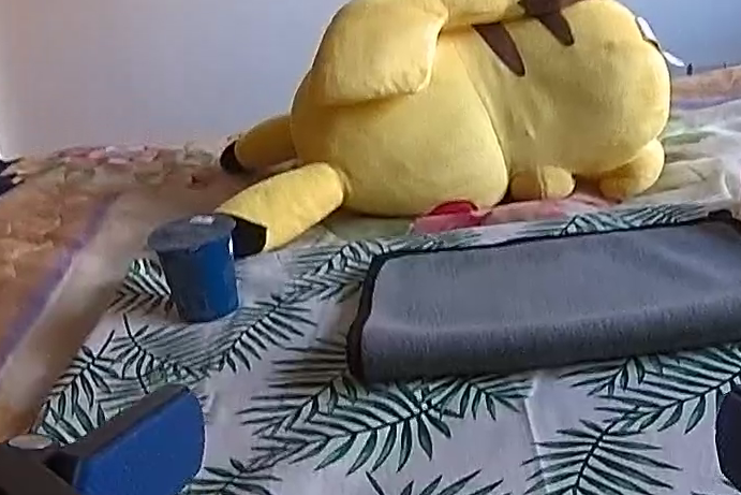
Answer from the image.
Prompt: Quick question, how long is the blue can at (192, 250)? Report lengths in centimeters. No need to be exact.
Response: 8cm.

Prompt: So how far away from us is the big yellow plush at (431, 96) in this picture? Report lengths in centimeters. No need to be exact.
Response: 73cm.

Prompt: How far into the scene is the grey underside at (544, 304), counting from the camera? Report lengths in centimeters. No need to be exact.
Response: 52cm.

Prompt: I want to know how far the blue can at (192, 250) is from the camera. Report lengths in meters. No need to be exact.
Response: 0.54m.

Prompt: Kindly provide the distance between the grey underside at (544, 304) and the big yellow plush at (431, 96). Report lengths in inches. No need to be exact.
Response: 11in.

